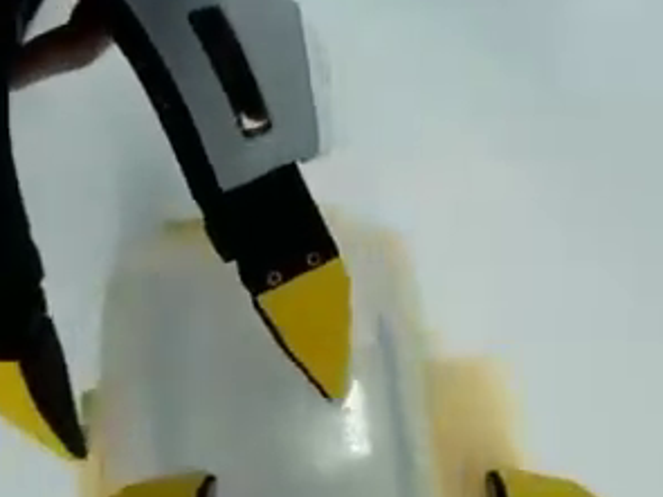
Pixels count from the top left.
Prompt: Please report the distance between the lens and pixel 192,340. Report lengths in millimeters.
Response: 222 millimetres

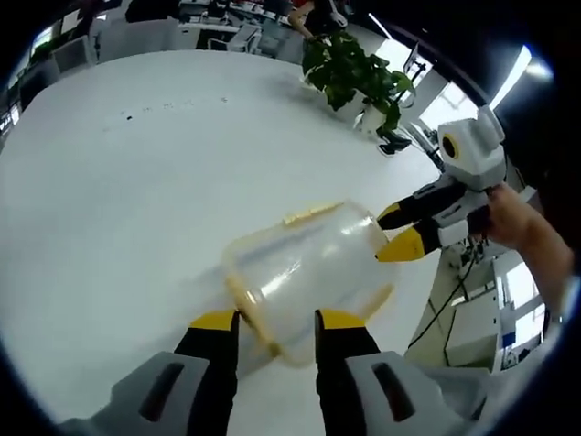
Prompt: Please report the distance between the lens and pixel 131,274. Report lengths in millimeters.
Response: 137 millimetres

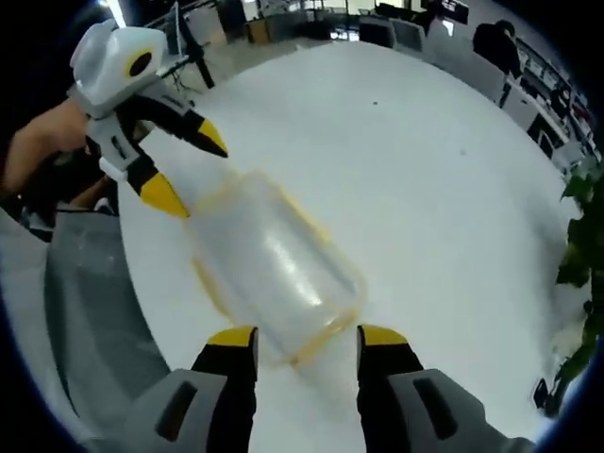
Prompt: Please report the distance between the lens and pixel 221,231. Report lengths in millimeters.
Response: 259 millimetres

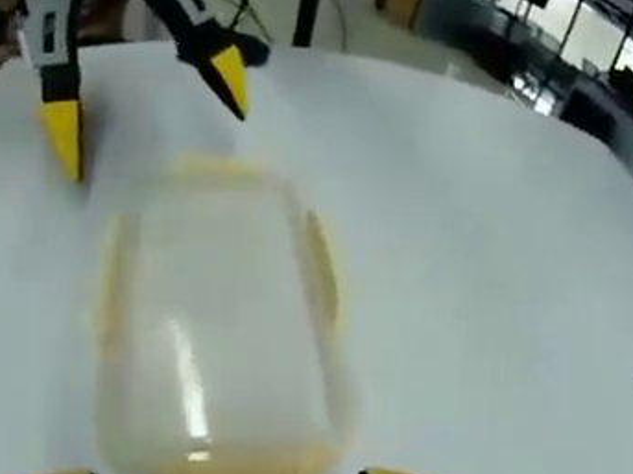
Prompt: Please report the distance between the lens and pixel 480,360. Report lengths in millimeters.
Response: 210 millimetres

